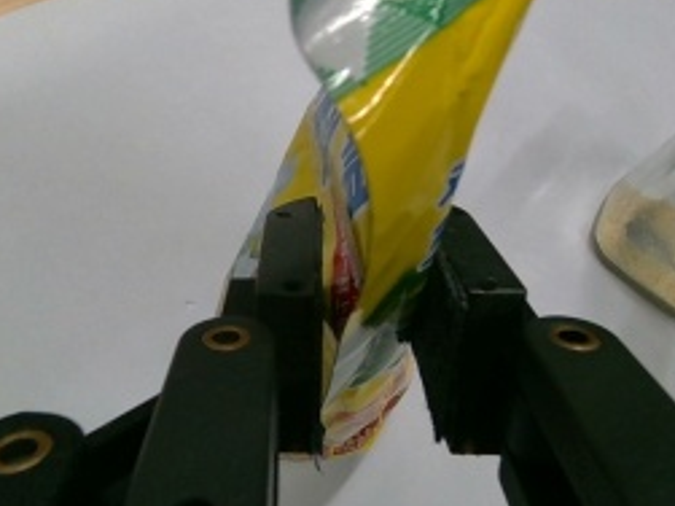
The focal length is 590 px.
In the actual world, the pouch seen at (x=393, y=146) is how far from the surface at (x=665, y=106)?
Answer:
Looks like 40.9 cm.
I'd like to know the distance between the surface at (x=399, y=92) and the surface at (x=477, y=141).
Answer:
Around 26.5 cm, point to point.
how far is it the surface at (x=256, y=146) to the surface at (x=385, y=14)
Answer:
About 20.3 cm.
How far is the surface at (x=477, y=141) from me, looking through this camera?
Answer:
I'd say 32.5 cm.
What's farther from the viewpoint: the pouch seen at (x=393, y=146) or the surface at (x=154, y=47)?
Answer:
I think the surface at (x=154, y=47).
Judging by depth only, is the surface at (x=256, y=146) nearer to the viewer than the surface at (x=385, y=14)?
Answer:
No
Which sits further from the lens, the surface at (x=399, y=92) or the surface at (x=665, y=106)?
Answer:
My answer is the surface at (x=665, y=106).
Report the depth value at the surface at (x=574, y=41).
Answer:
I'd estimate 41.4 cm.
